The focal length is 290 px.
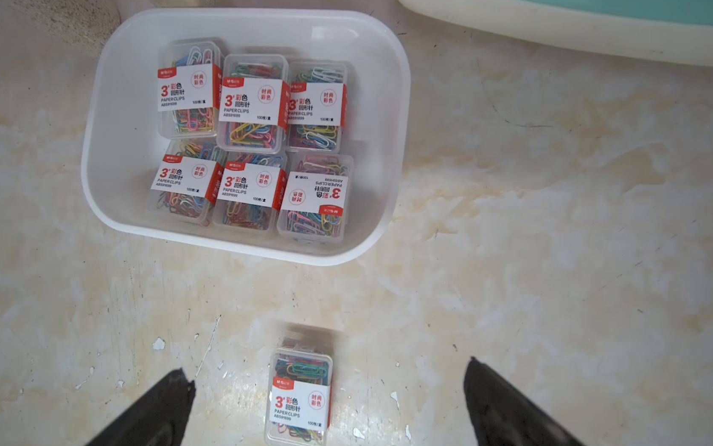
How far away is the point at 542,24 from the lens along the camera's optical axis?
0.773 feet

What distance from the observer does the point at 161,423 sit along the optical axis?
0.247 ft

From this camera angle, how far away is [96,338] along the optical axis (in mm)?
265

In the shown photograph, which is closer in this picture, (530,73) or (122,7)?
(530,73)

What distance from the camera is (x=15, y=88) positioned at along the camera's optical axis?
0.943 feet

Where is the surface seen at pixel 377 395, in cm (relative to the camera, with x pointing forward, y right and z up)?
(24.4, 1.6, -13.6)

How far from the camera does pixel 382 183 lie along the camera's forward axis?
25.4 centimetres

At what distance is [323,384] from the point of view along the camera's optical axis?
223 millimetres

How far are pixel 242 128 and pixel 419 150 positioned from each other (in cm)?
15.0

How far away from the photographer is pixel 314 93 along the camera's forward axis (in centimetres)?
23.6

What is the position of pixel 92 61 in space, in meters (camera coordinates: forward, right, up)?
(0.284, -0.289, 0.165)

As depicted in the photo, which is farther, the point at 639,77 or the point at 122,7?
the point at 122,7

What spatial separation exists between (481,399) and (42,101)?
0.469 meters

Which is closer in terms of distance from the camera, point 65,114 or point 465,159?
point 465,159

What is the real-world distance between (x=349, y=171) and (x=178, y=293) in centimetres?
19.9

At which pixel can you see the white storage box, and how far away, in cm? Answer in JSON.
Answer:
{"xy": [114, 151], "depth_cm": 22.8}

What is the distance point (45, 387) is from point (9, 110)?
289 millimetres

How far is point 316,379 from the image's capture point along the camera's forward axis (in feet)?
0.736
